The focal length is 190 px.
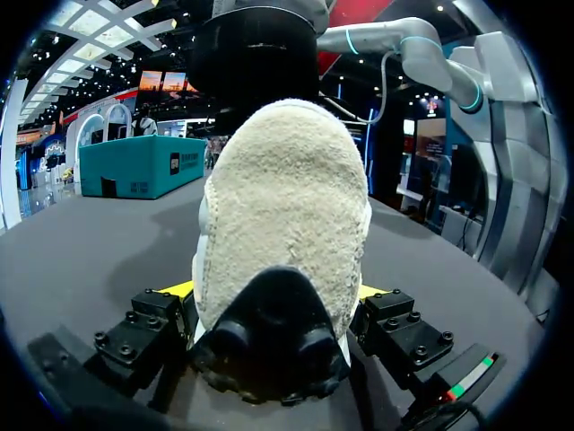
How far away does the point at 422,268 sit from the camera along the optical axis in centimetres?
18.5

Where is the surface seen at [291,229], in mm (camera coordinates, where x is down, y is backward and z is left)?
(5, -56, -4)

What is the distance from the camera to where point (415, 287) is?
5.90 inches

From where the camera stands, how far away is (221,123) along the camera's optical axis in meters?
0.138

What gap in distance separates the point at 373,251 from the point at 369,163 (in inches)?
103.08

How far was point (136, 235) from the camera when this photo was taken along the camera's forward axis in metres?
0.200

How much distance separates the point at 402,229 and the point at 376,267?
0.608 ft

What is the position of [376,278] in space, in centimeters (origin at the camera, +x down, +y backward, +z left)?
(6.6, -16.9, -9.9)

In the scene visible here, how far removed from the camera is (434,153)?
8.384ft

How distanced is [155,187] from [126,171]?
0.303 feet

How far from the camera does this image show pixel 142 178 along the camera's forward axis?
0.330 meters

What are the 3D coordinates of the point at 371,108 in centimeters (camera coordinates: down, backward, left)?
(-157.9, -226.8, -136.8)

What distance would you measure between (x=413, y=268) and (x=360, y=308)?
0.530 feet

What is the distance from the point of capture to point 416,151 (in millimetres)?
3170

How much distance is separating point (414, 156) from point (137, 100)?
750.1 cm

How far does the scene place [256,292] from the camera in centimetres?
5.1

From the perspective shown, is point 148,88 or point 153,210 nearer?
point 153,210

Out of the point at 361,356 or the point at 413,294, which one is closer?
the point at 361,356

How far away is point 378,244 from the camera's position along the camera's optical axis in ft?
0.811

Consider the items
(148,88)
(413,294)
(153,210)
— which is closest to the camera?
(413,294)

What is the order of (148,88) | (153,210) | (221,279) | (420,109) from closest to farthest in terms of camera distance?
(221,279) → (153,210) → (420,109) → (148,88)

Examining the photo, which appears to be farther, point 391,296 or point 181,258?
point 181,258

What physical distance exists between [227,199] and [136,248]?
195 millimetres
